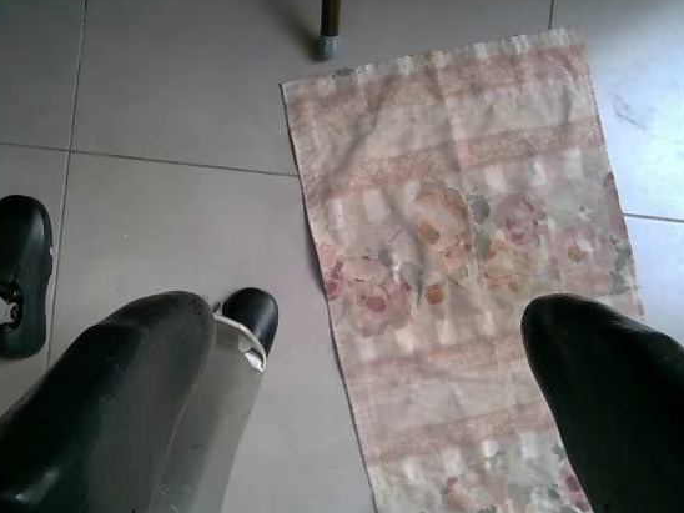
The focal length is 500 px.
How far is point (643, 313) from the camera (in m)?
0.652
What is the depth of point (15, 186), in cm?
62.1
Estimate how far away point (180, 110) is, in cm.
62.5
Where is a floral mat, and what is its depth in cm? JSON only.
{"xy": [467, 265], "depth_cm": 64.0}
